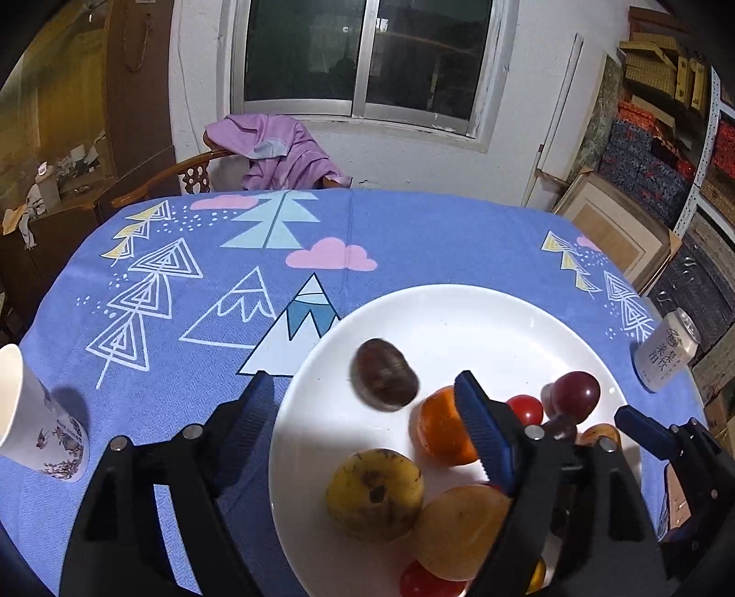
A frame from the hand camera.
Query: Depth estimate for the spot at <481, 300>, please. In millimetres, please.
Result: Close to 212 millimetres.
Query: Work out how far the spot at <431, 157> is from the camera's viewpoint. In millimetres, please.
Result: Estimated at 1092 millimetres.
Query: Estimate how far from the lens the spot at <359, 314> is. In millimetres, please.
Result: It's roughly 179 millimetres from the lens.
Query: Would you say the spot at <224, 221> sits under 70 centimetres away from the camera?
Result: yes
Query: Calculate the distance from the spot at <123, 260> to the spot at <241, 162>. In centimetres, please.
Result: Straight line: 90.7 centimetres.
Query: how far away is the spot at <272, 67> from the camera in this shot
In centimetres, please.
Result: Roughly 85.9 centimetres.
